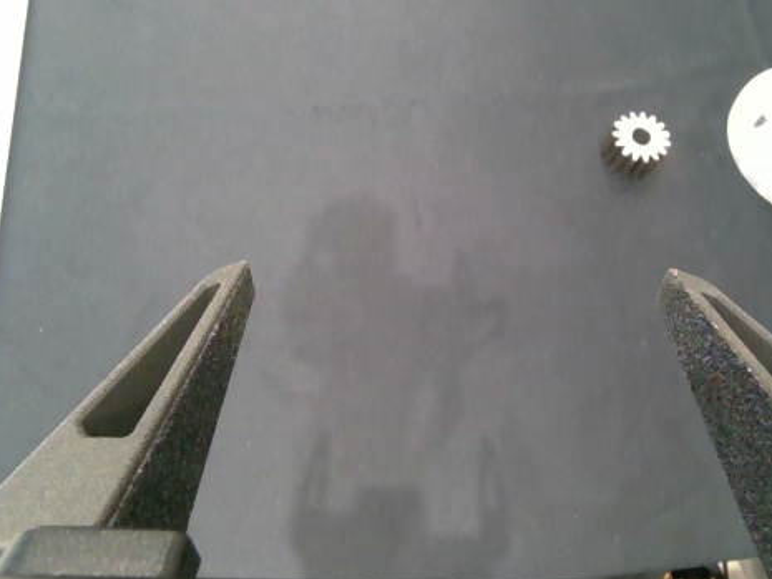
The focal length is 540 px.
From this photo, how wide is the gear at (x=638, y=140)? Give it in centimeters.
3.9

